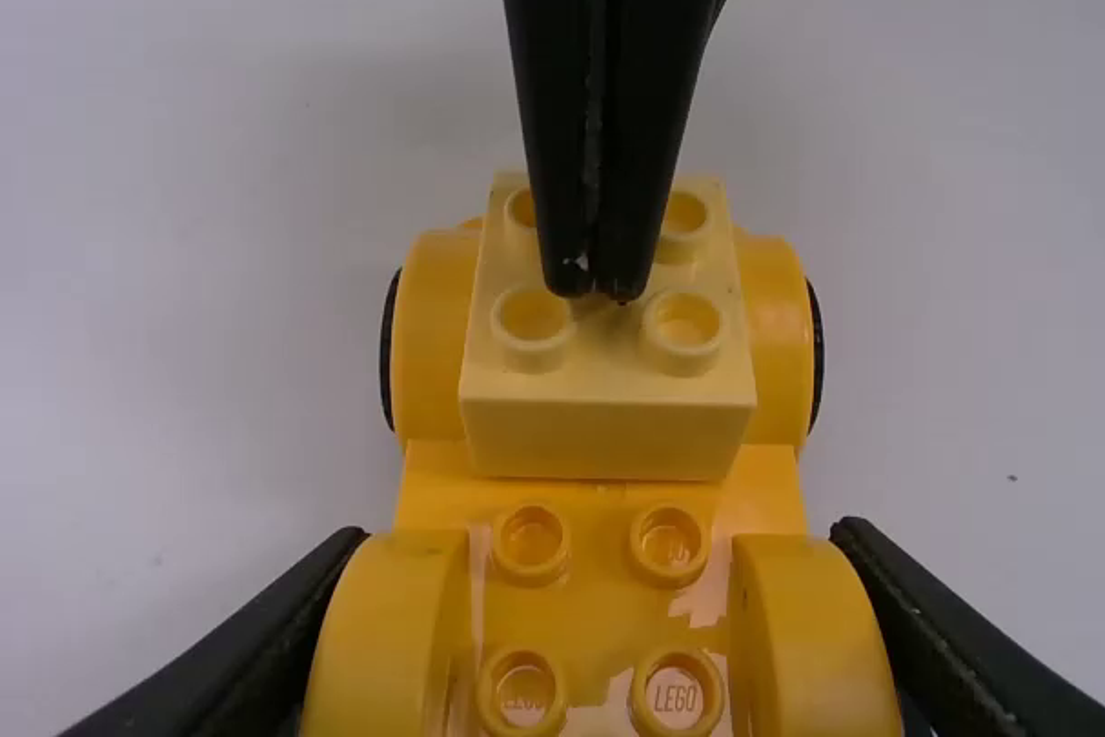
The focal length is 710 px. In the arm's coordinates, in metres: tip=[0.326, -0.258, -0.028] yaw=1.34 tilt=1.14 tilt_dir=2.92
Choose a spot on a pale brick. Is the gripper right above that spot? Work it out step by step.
Pale brick: at (608, 428)
Spot straight below the gripper: (600, 565)
Offset right in the picture ≈ 0.001 m
Offset up in the picture ≈ 0.008 m
Picture right, in the arm's axes = (cos(yaw), sin(yaw)) = (cos(1.34), sin(1.34)) = (0.229, 0.973)
Picture up, in the arm's axes = (-sin(yaw), cos(yaw)) = (-0.973, 0.229)
Move = offset right × picture right + offset up × picture up = 0.001 × (0.229, 0.973) + 0.008 × (-0.973, 0.229) = (-0.008, 0.003) m
Target = tip + move = (0.326, -0.258) + (-0.008, 0.003) = (0.318, -0.255) m
Length of the move = √((-0.008)² + 0.003²) = 0.009 m
Lined up (within 0.02 m)? 0.009 < 0.02, so yes
